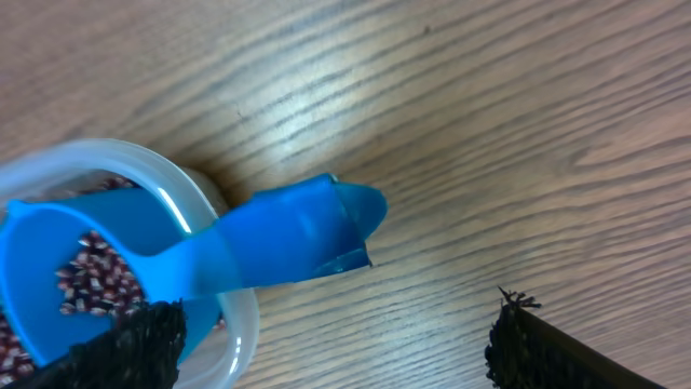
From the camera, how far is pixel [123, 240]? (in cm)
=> The camera is 11.8 cm from pixel [123, 240].
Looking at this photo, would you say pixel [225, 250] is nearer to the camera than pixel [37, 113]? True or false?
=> True
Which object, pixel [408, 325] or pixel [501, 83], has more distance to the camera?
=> Pixel [408, 325] is the more distant one.
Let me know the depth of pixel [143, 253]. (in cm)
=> I'd say 11.8 cm.
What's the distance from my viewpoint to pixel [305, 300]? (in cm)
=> It's about 20.8 cm away.
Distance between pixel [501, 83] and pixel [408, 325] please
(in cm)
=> Somewhere around 14.5 cm.
